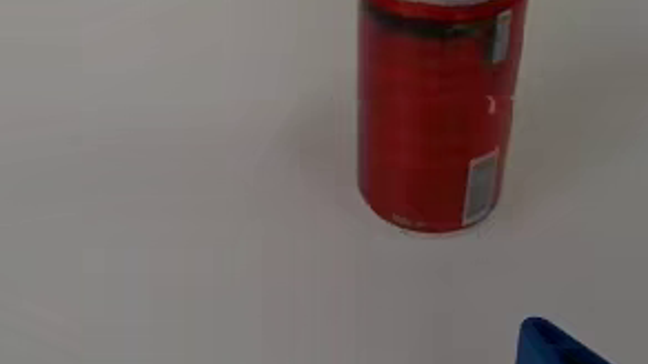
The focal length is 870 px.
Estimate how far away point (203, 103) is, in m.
0.381
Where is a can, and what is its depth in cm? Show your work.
Pixel: (440, 74)
Endpoints: (358, 72), (518, 72)
Apparent span = 518 - 358 = 160 px
Actual span: about 5.0 cm
Depth = focal length * actual span / apparent span = 870 * 5.0 / 160 = 27.2 cm
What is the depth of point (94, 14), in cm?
45.1
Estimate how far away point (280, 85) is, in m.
0.385
